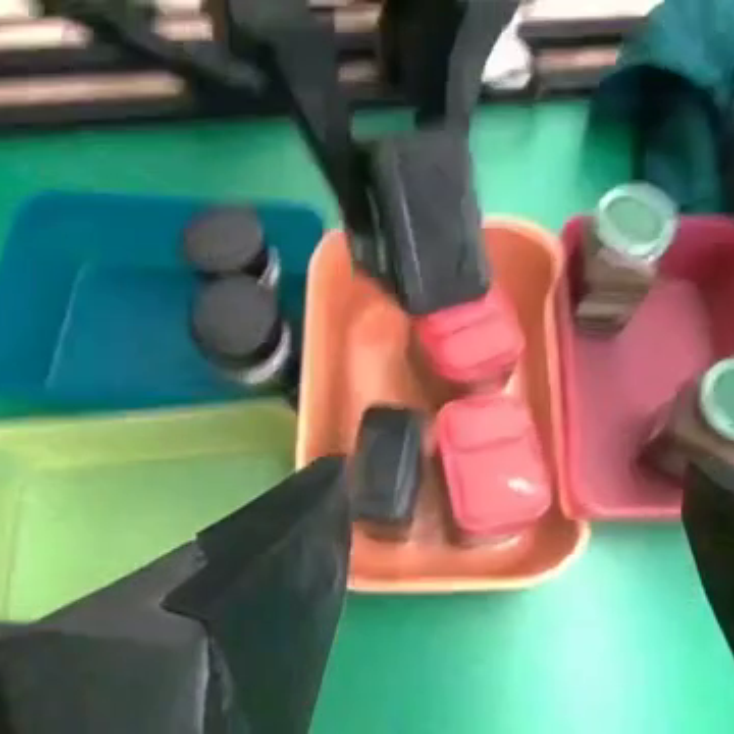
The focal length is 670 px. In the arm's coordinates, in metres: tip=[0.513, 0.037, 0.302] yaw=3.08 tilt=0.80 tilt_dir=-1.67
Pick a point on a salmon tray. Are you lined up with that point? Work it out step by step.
Salmon tray: pixel (421, 561)
Where the gripper would land, going straight down: (456, 628)
Error right in the picture ≈ -0.021 m
Error up in the picture ≈ 0.029 m
Picture right, in the arm's axes = (cos(yaw), sin(yaw)) = (cos(3.08), sin(3.08)) = (-0.998, 0.062)
Picture up, in the arm's axes = (-sin(yaw), cos(yaw)) = (-0.062, -0.998)
Move = error right × picture right + error up × picture up = -0.021 × (-0.998, 0.062) + 0.029 × (-0.062, -0.998) = (0.019, -0.030) m
Goal = tip + move = (0.513, 0.037) + (0.019, -0.030) = (0.532, 0.007) m
Length of the move = √(0.019² + (-0.030)²) = 0.036 m
Lined up (within 0.02 m)? 0.036 ≥ 0.02, so no
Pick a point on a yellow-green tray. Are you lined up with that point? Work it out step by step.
Yellow-green tray: pixel (68, 508)
Where the gripper would land, going straight down: (456, 628)
Error right in the picture ≈ -0.231 m
Error up in the picture ≈ 0.063 m
Picture right, in the arm's axes = (cos(yaw), sin(yaw)) = (cos(3.08), sin(3.08)) = (-0.998, 0.062)
Picture up, in the arm's axes = (-sin(yaw), cos(yaw)) = (-0.062, -0.998)
Move = error right × picture right + error up × picture up = -0.231 × (-0.998, 0.062) + 0.063 × (-0.062, -0.998) = (0.227, -0.077) m
Goal = tip + move = (0.513, 0.037) + (0.227, -0.077) = (0.740, -0.040) m
Length of the move = √(0.227² + (-0.077)²) = 0.240 m
Lined up (within 0.02 m)? 0.240 ≥ 0.02, so no
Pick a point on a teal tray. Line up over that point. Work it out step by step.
Teal tray: pixel (68, 306)
Where the gripper would land, going straight down: (456, 628)
Error right in the picture ≈ -0.262 m
Error up in the picture ≈ 0.197 m
Picture right, in the arm's axes = (cos(yaw), sin(yaw)) = (cos(3.08), sin(3.08)) = (-0.998, 0.062)
Picture up, in the arm's axes = (-sin(yaw), cos(yaw)) = (-0.062, -0.998)
Move = error right × picture right + error up × picture up = -0.262 × (-0.998, 0.062) + 0.197 × (-0.062, -0.998) = (0.249, -0.213) m
Goal = tip + move = (0.513, 0.037) + (0.249, -0.213) = (0.762, -0.176) m
Length of the move = √(0.249² + (-0.213)²) = 0.328 m
Lined up before moving (within 0.02 m)? 0.328 ≥ 0.02, so no
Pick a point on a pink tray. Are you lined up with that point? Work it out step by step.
Pink tray: pixel (604, 480)
Where the gripper would land, going straight down: (456, 628)
Error right in the picture ≈ 0.092 m
Error up in the picture ≈ 0.088 m
Picture right, in the arm's axes = (cos(yaw), sin(yaw)) = (cos(3.08), sin(3.08)) = (-0.998, 0.062)
Picture up, in the arm's axes = (-sin(yaw), cos(yaw)) = (-0.062, -0.998)
Move = error right × picture right + error up × picture up = 0.092 × (-0.998, 0.062) + 0.088 × (-0.062, -0.998) = (-0.097, -0.082) m
Goal = tip + move = (0.513, 0.037) + (-0.097, -0.082) = (0.416, -0.045) m
Length of the move = √((-0.097)² + (-0.082)²) = 0.127 m
Lined up (within 0.02 m)? 0.127 ≥ 0.02, so no
